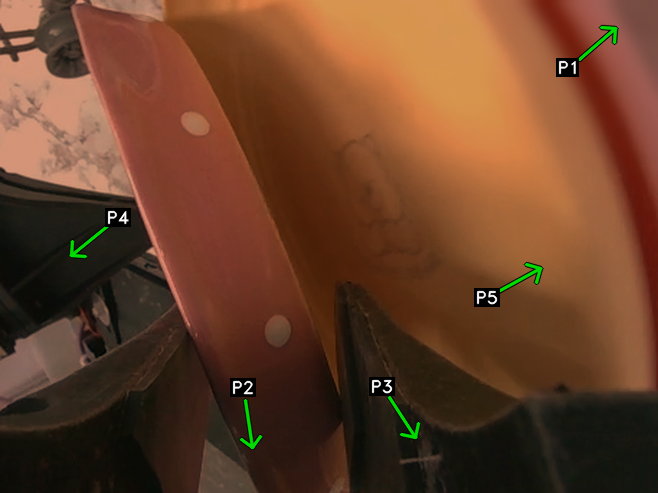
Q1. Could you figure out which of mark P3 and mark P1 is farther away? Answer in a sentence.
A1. Mark P1 is the more distant one.

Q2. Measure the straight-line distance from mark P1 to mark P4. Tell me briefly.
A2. 9.1 inches

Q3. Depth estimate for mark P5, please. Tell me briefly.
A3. Approximately 5.4 inches.

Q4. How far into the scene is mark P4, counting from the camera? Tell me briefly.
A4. About 10.1 inches from the camera.

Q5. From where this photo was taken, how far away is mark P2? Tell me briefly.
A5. About 4.5 inches.

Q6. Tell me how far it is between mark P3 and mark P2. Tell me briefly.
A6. Estimated: 2.7 inches.

